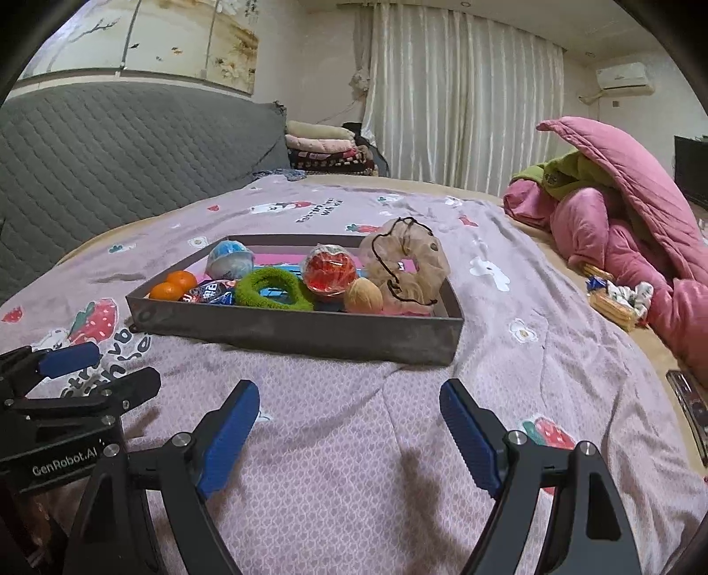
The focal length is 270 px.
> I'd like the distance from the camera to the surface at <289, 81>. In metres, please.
Around 1.862 metres.
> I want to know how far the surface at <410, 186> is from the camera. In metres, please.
The camera is 1.298 metres from the surface at <410, 186>.
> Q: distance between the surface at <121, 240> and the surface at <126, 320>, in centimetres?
Around 43.8 centimetres.
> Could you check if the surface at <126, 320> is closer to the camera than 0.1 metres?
no
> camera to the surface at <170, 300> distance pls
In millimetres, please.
Somewhere near 207 millimetres.
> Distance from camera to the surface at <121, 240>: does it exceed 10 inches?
yes
